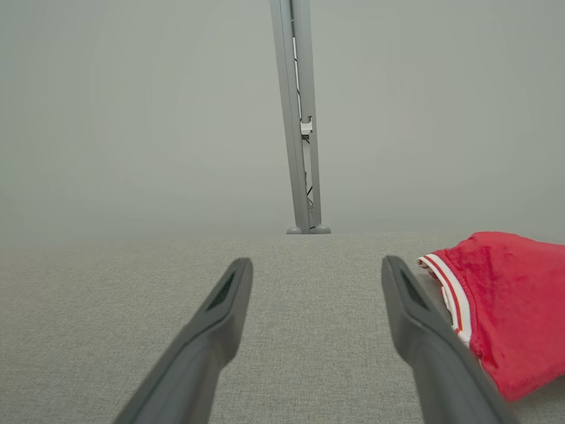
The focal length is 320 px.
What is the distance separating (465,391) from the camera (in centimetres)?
5.8

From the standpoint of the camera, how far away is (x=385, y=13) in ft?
2.030

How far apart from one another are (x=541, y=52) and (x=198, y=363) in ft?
2.663

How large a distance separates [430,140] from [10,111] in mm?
973

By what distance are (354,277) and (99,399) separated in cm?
26.8

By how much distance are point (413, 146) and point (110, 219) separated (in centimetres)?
78.4

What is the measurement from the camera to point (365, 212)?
781 mm

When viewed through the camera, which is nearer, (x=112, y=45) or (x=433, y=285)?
(x=433, y=285)

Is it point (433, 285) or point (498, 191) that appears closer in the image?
point (433, 285)

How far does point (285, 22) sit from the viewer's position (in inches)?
25.80

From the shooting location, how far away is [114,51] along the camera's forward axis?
2.379ft

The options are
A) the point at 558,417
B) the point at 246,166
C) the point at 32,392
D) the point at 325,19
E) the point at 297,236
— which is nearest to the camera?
the point at 558,417

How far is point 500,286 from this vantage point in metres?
0.257

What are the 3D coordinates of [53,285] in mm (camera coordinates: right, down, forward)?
(-302, 98, 437)

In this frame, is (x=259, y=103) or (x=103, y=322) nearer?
(x=103, y=322)

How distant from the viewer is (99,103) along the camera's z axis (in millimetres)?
774

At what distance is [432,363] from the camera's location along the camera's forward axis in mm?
66

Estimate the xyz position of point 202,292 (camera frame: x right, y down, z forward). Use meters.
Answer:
(-0.094, 0.094, 0.376)

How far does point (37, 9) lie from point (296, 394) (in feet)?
2.939

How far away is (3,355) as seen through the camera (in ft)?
1.046

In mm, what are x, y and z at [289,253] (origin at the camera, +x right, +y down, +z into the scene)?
(9, 57, 444)

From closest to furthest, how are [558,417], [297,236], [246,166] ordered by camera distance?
[558,417] → [297,236] → [246,166]

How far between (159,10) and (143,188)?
39.1 cm
